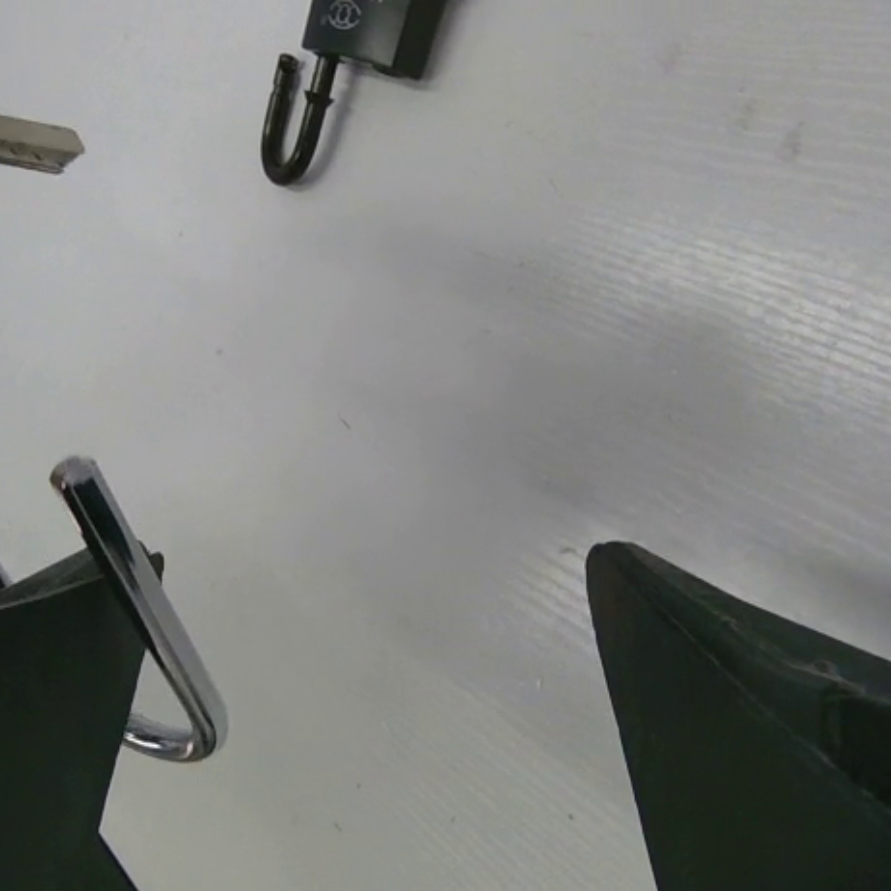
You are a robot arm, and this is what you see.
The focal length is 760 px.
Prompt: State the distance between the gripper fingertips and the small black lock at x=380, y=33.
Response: 20.6 cm

